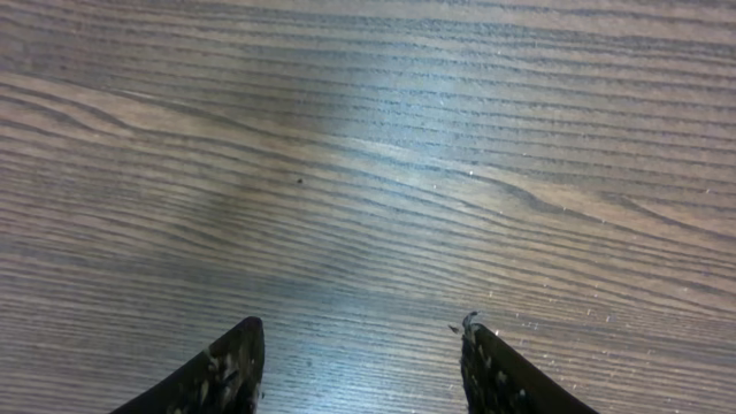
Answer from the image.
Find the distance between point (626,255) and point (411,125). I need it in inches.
5.4
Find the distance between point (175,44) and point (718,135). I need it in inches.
10.8
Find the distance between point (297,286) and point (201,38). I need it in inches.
4.7
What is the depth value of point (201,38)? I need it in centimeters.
16.2
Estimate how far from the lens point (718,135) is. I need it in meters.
0.197
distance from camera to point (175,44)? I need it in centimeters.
16.1
